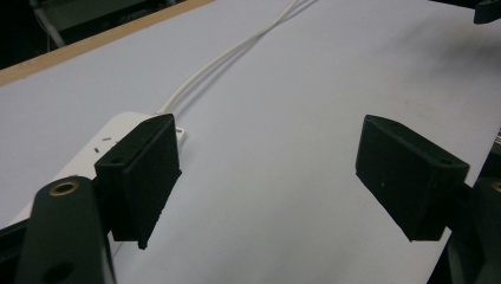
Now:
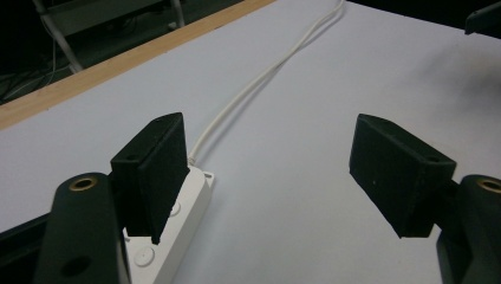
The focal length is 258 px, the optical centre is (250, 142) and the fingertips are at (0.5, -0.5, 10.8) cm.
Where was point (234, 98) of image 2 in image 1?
[210, 61]
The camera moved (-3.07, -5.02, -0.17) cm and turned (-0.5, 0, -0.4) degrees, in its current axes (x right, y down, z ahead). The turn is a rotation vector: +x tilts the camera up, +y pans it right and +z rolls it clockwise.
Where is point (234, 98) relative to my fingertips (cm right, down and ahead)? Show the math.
Match in image 1: (210, 61)
Lens distortion: small
Corrected for the turn = (210, 61) rotated by (0.5, 0, 0.4) degrees = (210, 58)
Disparity in y = 58 − 98 = -40 px
Pixels from centre = 58 − 142 = -84 px
Depth = (focal length × move down − pixels from centre × move ahead) ÷ disparity = (258 × (-5.02) − (-84) × (-0.17)) ÷ (-40) = (-1295.16 − 14.28) ÷ (-40) = -1309.44 ÷ (-40) = 32.7 cm
Right of the camera = (x − centre x) × depth ÷ focal length = (234 − 250) × 32.7 ÷ 258 = -2.0 cm
Down from the camera = (y − centre y) × depth ÷ focal length = (98 − 142) × 32.7 ÷ 258 = -5.6 cm
Offset = (right, down, depth) − fingertips = (-2.0, -5.6, 32.7) − (0.5, -0.5, 10.8) = (-2.5, -5.1, 21.9) cm
Between the fingers? no
